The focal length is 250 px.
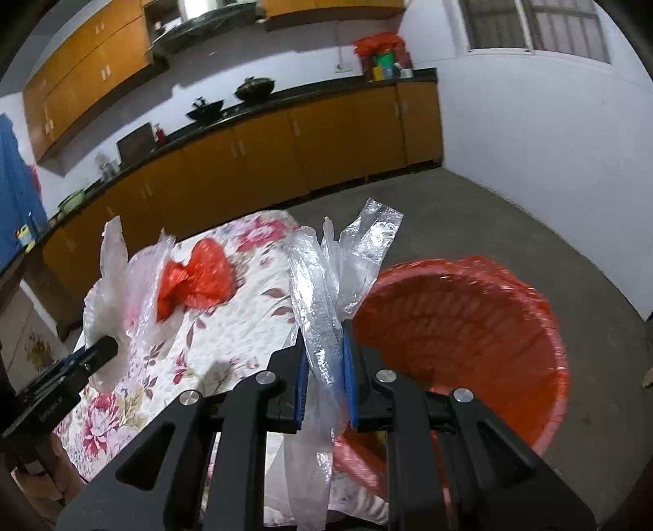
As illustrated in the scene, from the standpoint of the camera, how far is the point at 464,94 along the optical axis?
122.7cm

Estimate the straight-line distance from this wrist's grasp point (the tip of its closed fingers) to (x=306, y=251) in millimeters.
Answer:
45

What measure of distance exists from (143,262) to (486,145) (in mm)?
1824

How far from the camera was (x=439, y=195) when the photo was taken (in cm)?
149.7

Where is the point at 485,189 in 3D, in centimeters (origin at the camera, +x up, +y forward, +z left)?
(52.7, 145.2, -111.2)

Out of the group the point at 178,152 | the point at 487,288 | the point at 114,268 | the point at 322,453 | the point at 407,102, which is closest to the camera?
the point at 322,453

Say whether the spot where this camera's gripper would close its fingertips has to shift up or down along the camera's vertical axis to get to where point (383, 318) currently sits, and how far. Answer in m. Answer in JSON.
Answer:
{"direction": "down", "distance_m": 0.032}

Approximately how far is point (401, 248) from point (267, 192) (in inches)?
40.36

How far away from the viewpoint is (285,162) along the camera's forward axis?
5.243 feet

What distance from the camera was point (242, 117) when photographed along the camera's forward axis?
135.4 centimetres

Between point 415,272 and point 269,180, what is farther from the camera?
point 269,180

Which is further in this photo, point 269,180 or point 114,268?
point 269,180

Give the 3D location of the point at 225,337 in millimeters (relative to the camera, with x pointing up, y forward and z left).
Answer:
(-93, 295, 129)

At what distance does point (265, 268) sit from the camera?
390mm

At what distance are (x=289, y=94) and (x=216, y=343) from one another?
2105 millimetres

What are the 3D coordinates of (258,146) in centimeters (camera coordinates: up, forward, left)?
(78.3, 148.7, 44.8)

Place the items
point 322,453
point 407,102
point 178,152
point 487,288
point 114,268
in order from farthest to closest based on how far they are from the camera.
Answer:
point 407,102
point 178,152
point 487,288
point 114,268
point 322,453

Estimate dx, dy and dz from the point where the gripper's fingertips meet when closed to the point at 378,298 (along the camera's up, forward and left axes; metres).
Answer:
(-0.005, 0.175, -0.063)

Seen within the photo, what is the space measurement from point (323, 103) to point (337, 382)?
1.72 m

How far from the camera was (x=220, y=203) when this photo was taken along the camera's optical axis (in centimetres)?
163.9

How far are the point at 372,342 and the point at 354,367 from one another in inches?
9.55

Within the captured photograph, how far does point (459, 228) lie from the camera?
118.6cm

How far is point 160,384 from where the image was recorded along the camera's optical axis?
247 mm

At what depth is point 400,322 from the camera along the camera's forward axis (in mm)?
332

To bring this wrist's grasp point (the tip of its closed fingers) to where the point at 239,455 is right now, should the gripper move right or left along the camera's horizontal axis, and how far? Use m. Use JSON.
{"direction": "left", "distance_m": 0.022}

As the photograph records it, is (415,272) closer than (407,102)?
Yes

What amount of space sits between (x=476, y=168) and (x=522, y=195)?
17.76 inches
